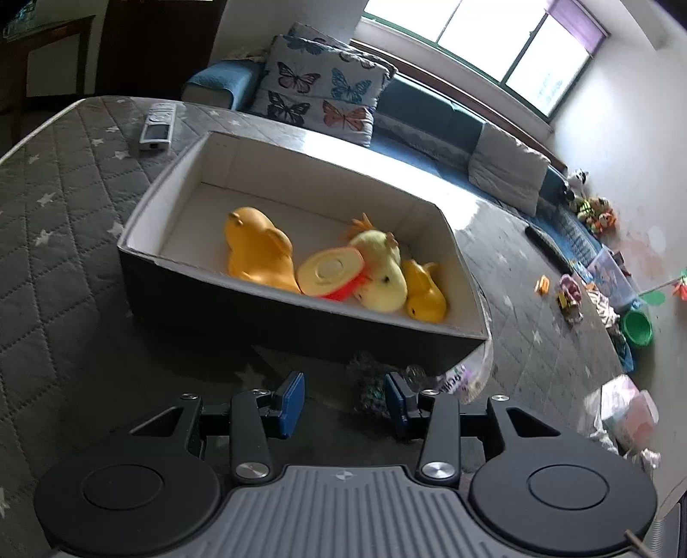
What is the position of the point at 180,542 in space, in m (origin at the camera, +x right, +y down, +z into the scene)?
(-0.028, 0.040, 0.037)

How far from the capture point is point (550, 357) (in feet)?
1.269

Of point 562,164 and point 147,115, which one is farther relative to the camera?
point 562,164

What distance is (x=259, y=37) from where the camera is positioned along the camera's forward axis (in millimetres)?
1296

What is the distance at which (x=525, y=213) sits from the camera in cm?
187.1

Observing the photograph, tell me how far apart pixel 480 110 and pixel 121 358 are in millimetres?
2544

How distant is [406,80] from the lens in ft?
5.111

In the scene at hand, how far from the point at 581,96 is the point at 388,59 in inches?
75.90

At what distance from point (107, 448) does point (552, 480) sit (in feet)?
0.328

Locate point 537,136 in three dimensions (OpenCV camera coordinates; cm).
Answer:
(180.7, -156.7, 231.8)

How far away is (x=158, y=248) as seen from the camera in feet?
0.764

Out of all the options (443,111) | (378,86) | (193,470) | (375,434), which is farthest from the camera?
(443,111)

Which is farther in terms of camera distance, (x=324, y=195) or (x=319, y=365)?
(x=324, y=195)

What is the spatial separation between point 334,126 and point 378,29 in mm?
1261

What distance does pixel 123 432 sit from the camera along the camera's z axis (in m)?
0.062

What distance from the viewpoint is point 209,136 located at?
269mm

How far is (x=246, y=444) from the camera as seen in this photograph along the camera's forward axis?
0.233 feet

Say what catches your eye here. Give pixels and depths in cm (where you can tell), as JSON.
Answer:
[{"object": "yellow plush chick", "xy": [382, 266], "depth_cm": 27.3}, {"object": "orange rubber duck", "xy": [258, 249], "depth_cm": 23.4}, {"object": "small orange duck", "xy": [423, 294], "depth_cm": 29.8}, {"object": "green bowl", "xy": [637, 329]}, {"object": "dark knitted pouch", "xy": [369, 382], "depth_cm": 22.5}, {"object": "remote control", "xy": [158, 126], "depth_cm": 34.8}]
